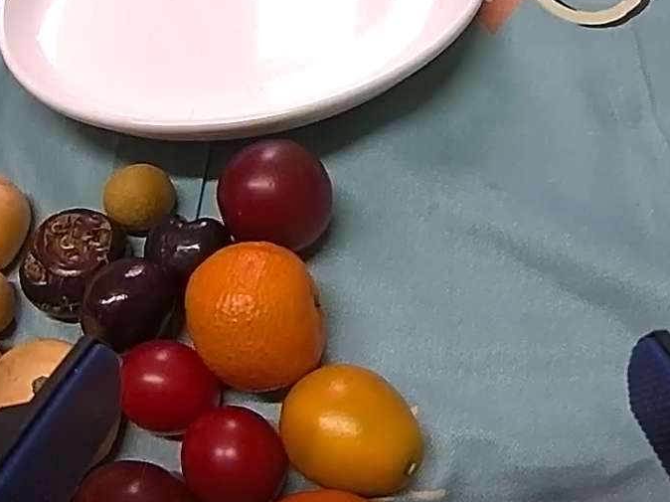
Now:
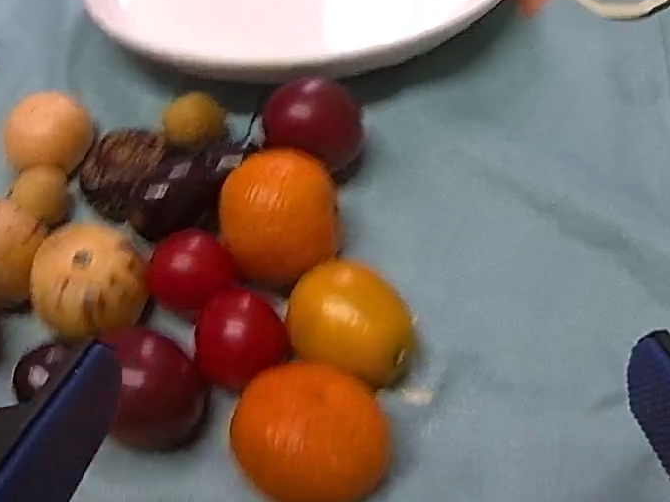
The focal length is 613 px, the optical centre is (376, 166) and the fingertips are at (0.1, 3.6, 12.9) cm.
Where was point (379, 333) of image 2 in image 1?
[385, 447]
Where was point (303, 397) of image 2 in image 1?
out of view
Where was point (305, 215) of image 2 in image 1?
[288, 325]
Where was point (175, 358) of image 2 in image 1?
[166, 492]
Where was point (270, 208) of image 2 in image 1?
[248, 319]
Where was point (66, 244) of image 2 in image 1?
[20, 366]
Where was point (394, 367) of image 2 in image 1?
[405, 478]
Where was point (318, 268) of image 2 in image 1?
[308, 378]
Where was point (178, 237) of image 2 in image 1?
[144, 349]
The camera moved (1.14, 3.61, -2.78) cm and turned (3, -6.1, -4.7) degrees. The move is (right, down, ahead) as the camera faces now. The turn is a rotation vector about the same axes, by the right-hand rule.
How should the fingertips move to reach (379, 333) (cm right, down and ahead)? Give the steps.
Same point in image 1: (385, 447)
Lens distortion: too large to triangulate
Depth ≈ 17.7 cm
Right of the camera ≈ 0.1 cm
Down from the camera ≈ 5.0 cm
From the fingertips = (right, down, depth) - fingertips = (0.1, 5.0, 17.7) - (0.1, 3.6, 12.9) = (0.0, 1.4, 4.8) cm
Would the fingertips close on that exact spot? no
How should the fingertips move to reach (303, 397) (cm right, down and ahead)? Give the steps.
Same point in image 1: out of view, so can't triangulate
Depth ≈ 15.4 cm
Right of the camera ≈ -1.9 cm
Down from the camera ≈ 6.1 cm
From the fingertips = (right, down, depth) - fingertips = (-1.9, 6.1, 15.4) - (0.1, 3.6, 12.9) = (-2.0, 2.5, 2.5) cm
Would the fingertips close on that exact spot? no
